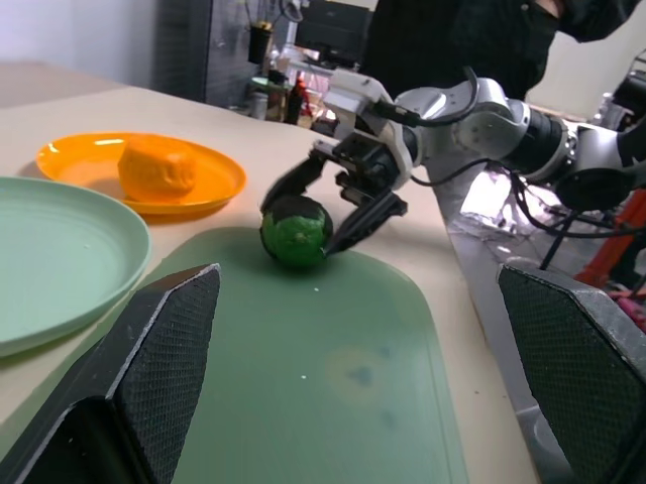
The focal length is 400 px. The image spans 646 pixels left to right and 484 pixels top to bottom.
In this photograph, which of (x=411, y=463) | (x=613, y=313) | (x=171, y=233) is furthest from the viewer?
(x=171, y=233)

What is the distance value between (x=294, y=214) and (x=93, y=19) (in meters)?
0.928

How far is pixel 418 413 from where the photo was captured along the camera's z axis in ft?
0.739

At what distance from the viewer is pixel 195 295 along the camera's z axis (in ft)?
0.275

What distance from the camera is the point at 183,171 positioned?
14.15 inches

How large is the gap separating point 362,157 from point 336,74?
0.069 metres

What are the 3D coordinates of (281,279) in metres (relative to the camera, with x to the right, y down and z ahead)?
(-0.033, 0.028, 0.308)

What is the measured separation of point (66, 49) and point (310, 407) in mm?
977

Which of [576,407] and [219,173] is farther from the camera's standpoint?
[219,173]

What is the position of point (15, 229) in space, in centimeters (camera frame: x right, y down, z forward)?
(-22.1, -1.0, 28.0)

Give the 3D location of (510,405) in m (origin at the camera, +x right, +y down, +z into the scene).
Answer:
(0.118, 0.103, 0.250)

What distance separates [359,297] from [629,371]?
0.253 meters

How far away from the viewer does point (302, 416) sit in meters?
0.206

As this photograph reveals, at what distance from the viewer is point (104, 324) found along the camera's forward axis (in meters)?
0.227

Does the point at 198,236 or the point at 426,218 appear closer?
the point at 198,236

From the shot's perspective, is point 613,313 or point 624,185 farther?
point 624,185

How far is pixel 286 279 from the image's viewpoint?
310 mm

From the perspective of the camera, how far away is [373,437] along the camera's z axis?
20.5 centimetres

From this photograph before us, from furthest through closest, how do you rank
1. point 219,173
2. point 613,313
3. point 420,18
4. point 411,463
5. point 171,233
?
point 420,18
point 219,173
point 171,233
point 411,463
point 613,313

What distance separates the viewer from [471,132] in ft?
1.232

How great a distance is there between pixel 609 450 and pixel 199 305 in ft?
0.260

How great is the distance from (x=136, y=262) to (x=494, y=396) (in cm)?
25.3

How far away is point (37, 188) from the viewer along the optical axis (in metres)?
0.310
